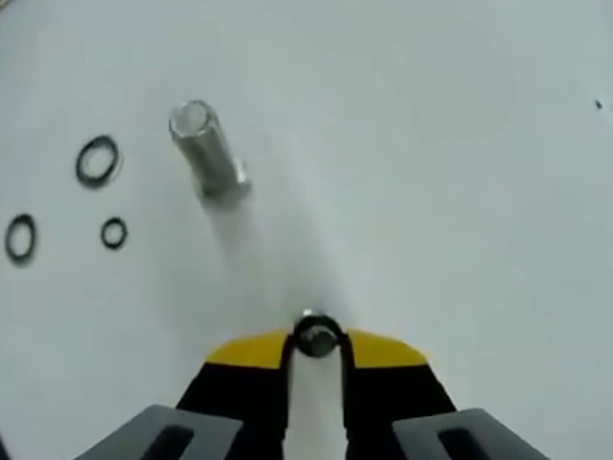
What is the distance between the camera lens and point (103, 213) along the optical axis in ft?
0.563

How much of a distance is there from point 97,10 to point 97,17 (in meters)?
0.014

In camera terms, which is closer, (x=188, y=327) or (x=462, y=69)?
(x=188, y=327)

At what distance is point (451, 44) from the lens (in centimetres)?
21.2

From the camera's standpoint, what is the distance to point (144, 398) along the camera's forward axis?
0.493 feet

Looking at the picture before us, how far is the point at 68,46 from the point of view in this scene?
20.0 centimetres

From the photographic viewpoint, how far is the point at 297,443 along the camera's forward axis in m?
0.150

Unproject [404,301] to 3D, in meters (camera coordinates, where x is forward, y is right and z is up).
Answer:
(0.169, 0.051, -0.039)

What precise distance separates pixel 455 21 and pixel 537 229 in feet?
0.599

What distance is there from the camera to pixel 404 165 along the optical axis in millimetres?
186

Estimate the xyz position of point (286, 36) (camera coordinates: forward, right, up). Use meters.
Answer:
(0.205, -0.014, 0.135)

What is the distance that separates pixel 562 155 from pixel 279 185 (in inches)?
8.44

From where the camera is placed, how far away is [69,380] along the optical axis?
0.485ft

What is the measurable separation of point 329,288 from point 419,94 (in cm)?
13.8

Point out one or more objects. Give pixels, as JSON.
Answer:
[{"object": "small bolt", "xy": [316, 335]}]

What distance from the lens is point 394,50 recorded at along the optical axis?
0.206 m

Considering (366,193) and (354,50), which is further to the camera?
(354,50)
